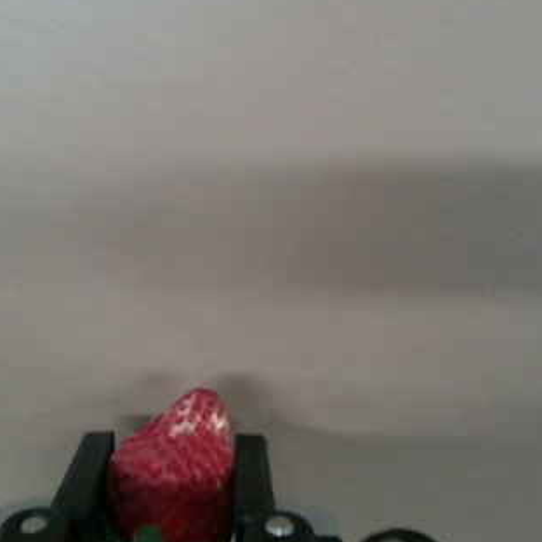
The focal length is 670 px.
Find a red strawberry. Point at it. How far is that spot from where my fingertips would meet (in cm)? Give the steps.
Where the fingertips would meet: at (177, 475), depth ~ 16.4 cm
Red strawberry: at (172, 469), depth ~ 13.8 cm
Forward = object depth - fingertip depth = 13.8 - 16.4 = -2.6 cm
Right of the fingertips ~ 0.1 cm
Down from the fingertips ~ -1.0 cm
Straight-line distance = sqrt(forward**2 + right**2 + down**2) = sqrt((-2.6)**2 + 0.1**2 + (-1.0)**2) = 2.8 cm
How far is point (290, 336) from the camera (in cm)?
16.3
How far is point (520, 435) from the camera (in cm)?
16.4
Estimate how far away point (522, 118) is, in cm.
14.8
